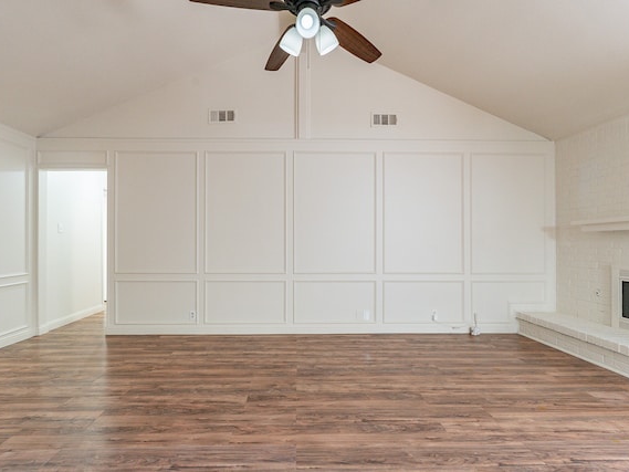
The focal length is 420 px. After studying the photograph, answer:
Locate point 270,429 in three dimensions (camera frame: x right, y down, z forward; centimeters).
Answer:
(-27, 116, 250)

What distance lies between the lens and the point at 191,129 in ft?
16.5

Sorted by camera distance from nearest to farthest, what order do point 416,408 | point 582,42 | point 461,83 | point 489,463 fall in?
point 489,463
point 416,408
point 582,42
point 461,83

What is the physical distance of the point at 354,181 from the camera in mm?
5110

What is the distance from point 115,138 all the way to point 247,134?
1.58 metres

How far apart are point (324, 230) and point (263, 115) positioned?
62.2 inches

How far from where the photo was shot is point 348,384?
3.31 meters

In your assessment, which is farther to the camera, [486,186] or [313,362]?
[486,186]

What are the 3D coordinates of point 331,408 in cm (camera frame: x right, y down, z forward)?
(11, 116, 282)

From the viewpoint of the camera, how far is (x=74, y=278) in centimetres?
585

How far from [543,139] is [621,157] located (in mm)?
1099

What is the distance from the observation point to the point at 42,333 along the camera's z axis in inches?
197

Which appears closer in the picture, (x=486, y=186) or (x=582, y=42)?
(x=582, y=42)

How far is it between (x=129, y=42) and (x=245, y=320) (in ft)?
10.5

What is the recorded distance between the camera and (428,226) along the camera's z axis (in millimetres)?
5143

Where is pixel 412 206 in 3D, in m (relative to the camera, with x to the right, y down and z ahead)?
(1.20, -0.37, 5.14)

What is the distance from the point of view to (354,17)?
427 centimetres

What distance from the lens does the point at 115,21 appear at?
3447 mm

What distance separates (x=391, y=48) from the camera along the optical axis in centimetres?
467

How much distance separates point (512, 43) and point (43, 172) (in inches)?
209

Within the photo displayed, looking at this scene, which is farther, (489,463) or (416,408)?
(416,408)

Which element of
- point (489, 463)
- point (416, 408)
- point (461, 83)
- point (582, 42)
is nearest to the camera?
point (489, 463)

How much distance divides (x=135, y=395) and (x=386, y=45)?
13.9ft
